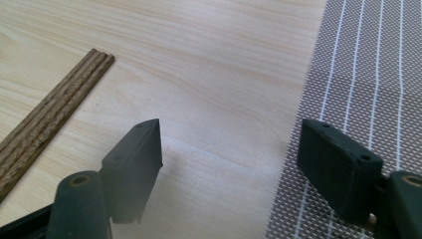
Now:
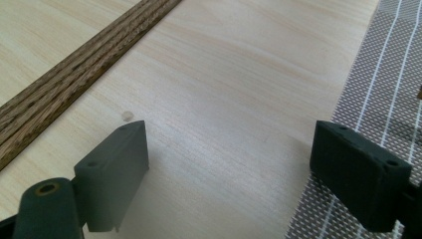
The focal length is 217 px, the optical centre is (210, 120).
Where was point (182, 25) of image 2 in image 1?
[93, 121]
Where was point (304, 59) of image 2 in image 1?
[231, 147]
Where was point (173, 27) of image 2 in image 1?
[83, 126]
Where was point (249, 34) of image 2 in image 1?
[169, 121]
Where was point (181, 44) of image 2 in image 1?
[91, 149]
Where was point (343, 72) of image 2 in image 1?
[277, 158]
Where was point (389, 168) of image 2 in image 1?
on the gripper
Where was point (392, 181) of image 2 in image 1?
on the gripper
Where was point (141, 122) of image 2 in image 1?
on the gripper
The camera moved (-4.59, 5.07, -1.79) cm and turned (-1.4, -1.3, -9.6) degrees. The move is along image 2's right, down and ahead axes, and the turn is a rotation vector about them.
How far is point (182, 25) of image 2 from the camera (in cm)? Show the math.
Match in image 1: (93, 121)
Lens distortion: small
Corrected for the turn = (93, 121) rotated by (1.4, 1.3, 9.6) degrees = (101, 97)
Parallax in x = 101 - 182 = -81 px
Pixels from centre = 101 - 210 = -109 px
Depth = (focal length * move right - pixels from centre * move ahead) / parallax = (217 * (-4.59) - (-109) * (-1.79)) / (-81) = (-996.03 - 195.11) / (-81) = -1191.14 / (-81) = 14.7 cm
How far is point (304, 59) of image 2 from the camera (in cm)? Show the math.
Match in image 1: (231, 147)
Lens distortion: small
Corrected for the turn = (231, 147) rotated by (1.4, 1.3, 9.6) degrees = (232, 145)
Parallax in y = 145 - 59 = 86 px
Pixels from centre = 145 - 120 = 25 px
Depth = (focal length * move down - pixels from centre * move ahead) / parallax = (217 * 5.07 - 25 * (-1.79)) / 86 = (1100.19 - (-44.75)) / 86 = 1144.94 / 86 = 13.3 cm
